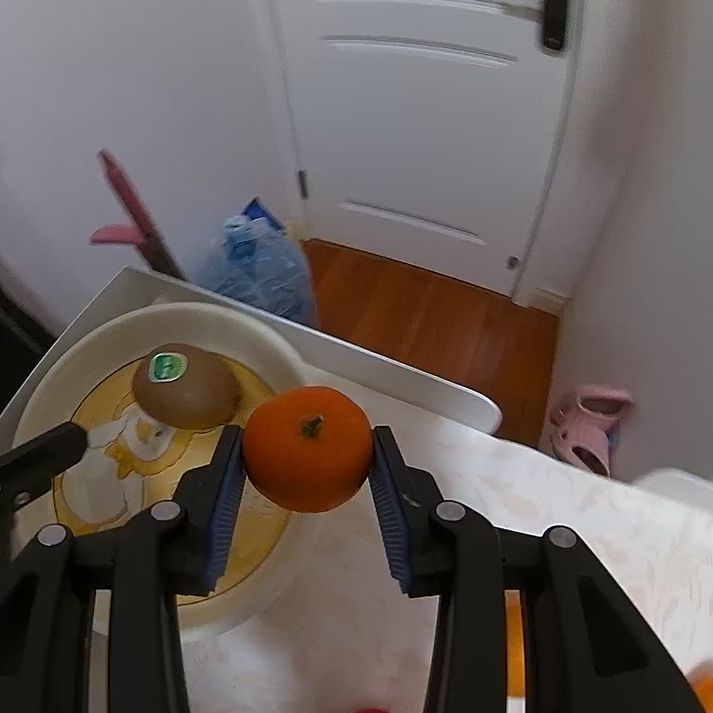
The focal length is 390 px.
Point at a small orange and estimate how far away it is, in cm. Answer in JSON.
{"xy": [308, 443], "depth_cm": 10.1}
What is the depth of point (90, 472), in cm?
20.7
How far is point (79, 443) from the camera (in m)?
0.127
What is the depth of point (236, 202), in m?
1.054
